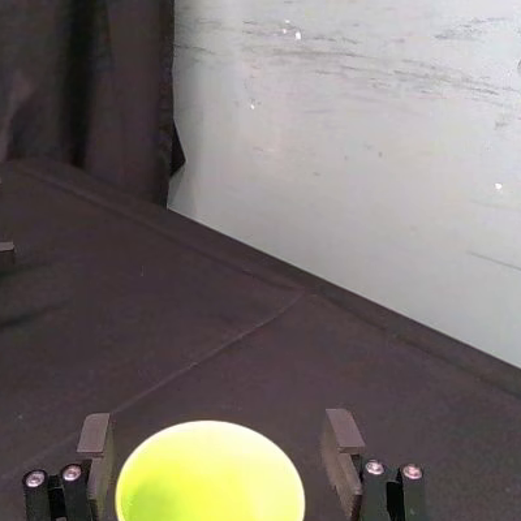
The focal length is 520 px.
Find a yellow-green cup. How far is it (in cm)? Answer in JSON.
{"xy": [203, 476], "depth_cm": 20.9}
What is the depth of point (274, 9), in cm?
75.0
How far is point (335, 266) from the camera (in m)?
0.824
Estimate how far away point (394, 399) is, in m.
0.357
